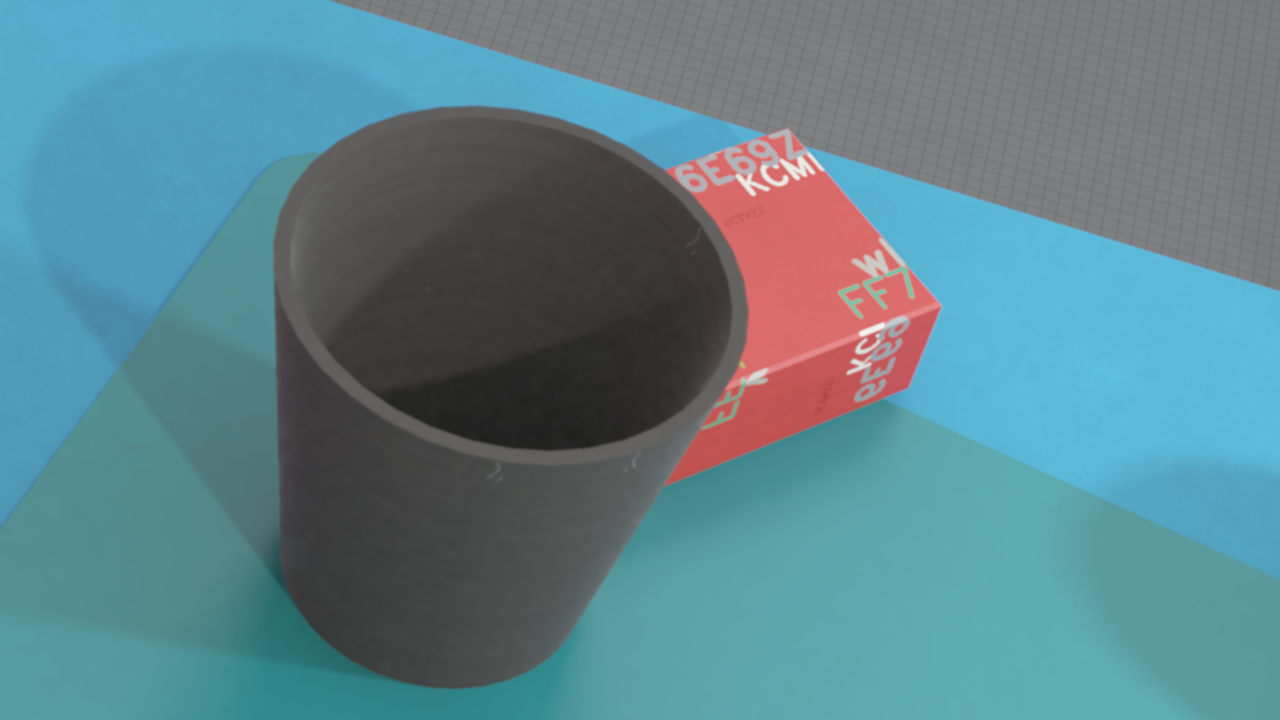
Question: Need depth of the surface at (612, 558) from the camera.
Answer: 643 millimeters

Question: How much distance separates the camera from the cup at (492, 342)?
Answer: 676 millimeters

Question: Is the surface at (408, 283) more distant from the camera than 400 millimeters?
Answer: Yep

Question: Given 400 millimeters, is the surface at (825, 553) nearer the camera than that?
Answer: Nope

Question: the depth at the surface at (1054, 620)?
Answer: 701 millimeters

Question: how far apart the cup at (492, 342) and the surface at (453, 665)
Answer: 64 millimeters

